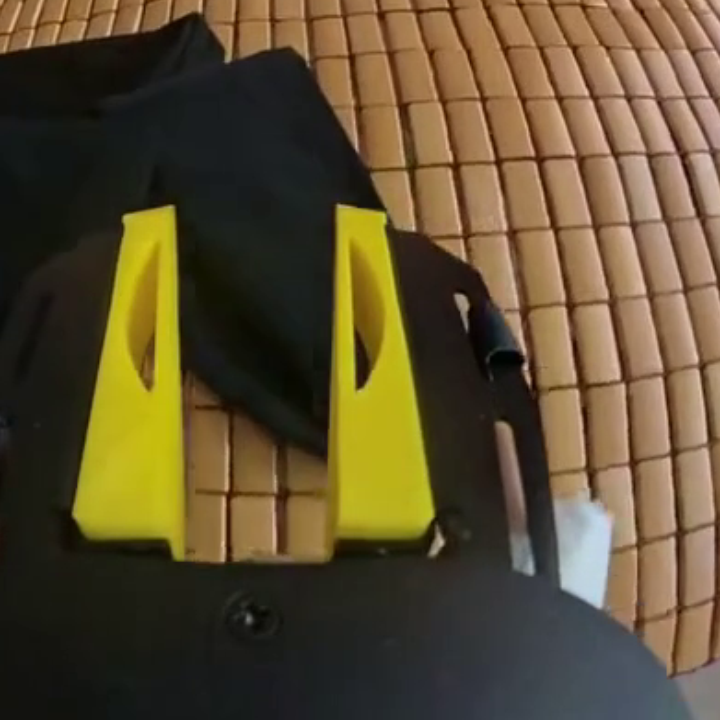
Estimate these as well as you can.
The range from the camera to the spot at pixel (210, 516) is 24.8 centimeters.
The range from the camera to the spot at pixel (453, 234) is 27.3 centimeters.
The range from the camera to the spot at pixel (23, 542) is 5.6 centimeters.
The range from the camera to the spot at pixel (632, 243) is 27.4 centimeters.
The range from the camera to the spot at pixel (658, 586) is 24.7 centimeters.
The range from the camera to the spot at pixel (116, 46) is 28.4 centimeters.
